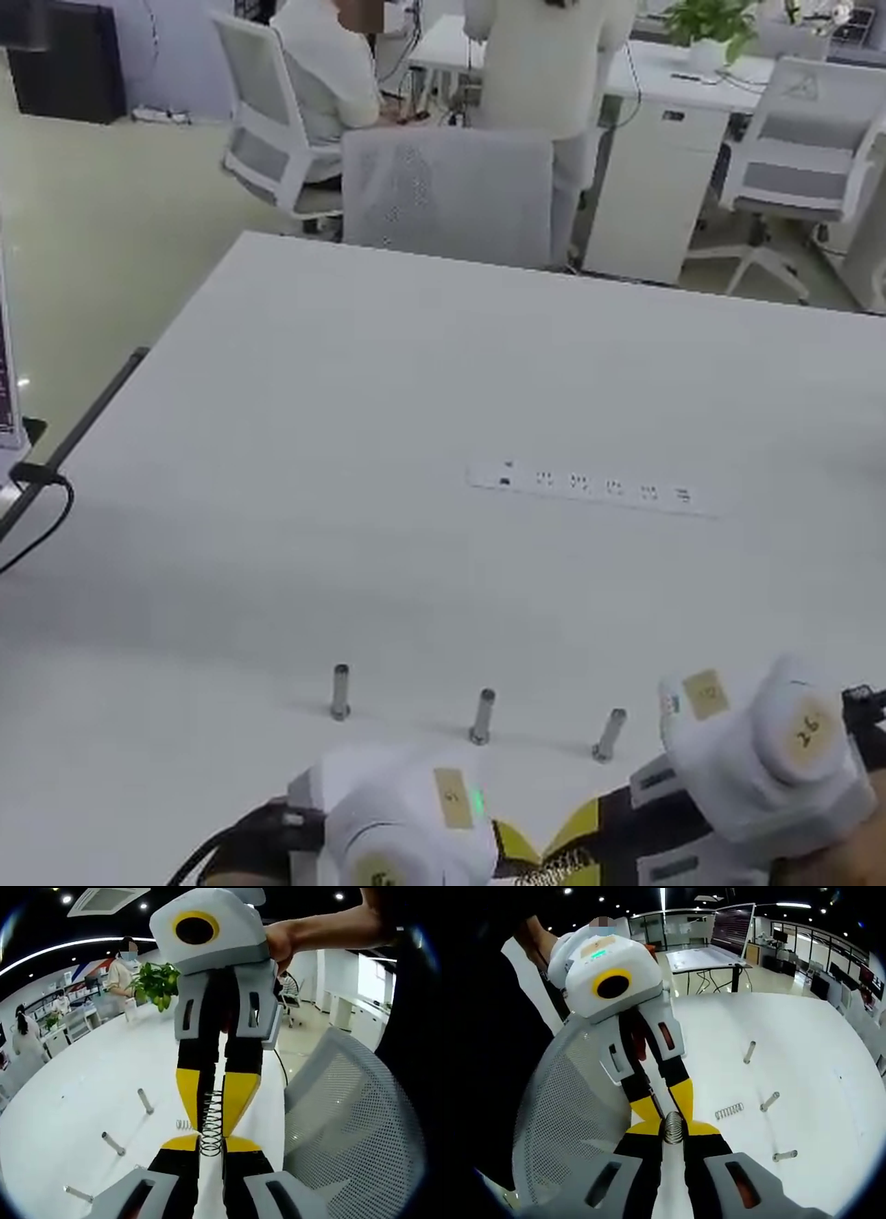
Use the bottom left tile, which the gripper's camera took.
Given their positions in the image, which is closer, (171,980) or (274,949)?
(274,949)

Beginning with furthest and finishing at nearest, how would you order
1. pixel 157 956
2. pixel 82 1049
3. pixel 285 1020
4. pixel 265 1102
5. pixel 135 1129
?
pixel 157 956 → pixel 285 1020 → pixel 82 1049 → pixel 265 1102 → pixel 135 1129

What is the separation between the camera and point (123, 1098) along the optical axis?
11.69 inches

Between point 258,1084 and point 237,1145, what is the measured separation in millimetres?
42

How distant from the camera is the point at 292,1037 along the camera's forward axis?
2.421 m

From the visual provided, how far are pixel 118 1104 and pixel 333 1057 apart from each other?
441mm

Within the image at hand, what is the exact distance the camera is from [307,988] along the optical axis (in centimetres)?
448.0

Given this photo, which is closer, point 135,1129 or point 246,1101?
point 246,1101

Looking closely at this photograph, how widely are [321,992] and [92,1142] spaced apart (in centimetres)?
539.3

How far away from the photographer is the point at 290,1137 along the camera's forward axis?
0.793 feet

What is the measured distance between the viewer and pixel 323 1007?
384.5 cm

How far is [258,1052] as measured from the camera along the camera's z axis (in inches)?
3.78

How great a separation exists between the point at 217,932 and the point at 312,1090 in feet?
0.938

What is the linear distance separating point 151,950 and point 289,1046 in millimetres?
6135

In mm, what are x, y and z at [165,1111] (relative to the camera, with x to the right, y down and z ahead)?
(-106, 112, 268)

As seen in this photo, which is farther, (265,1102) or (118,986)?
(118,986)

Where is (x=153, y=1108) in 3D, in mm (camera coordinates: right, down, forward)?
(-134, 108, 274)

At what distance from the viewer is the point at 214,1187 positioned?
0.148 meters

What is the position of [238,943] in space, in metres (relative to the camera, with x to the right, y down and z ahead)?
(0.012, -0.073, 0.082)

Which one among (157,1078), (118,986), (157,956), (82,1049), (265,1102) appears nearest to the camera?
(265,1102)

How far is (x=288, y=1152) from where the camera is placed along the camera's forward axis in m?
0.220

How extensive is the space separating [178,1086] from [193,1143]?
0.144ft

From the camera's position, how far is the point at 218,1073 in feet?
1.207
